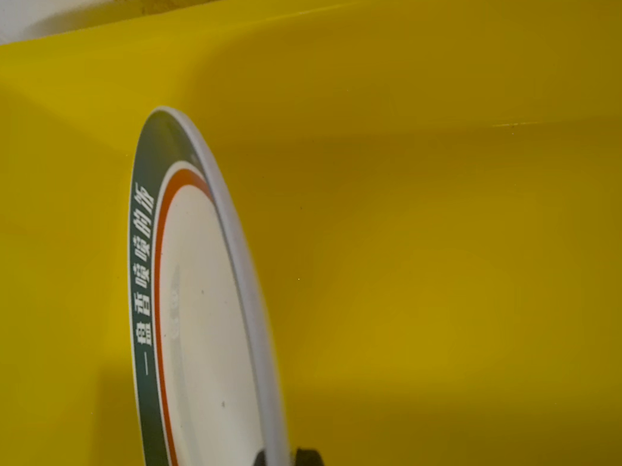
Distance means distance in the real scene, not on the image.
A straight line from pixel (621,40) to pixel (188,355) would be 7.5 in long.
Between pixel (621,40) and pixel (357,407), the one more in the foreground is pixel (621,40).
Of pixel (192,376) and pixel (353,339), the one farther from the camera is pixel (353,339).
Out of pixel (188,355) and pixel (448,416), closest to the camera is pixel (188,355).
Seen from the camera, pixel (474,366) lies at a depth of 7.4 in.
